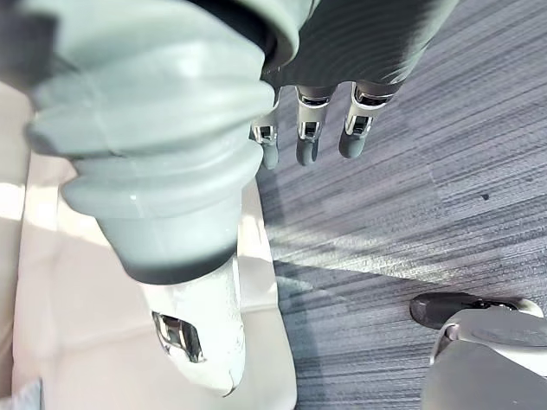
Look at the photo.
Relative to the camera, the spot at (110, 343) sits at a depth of 14.9 in.
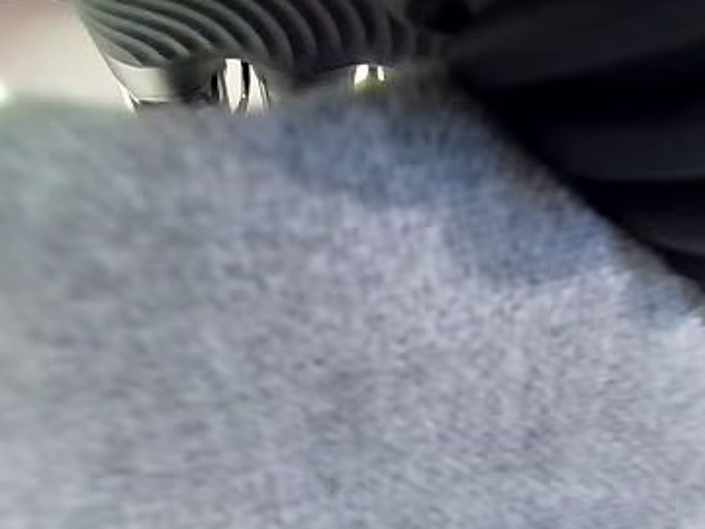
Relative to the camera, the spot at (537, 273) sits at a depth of 2.6 in.
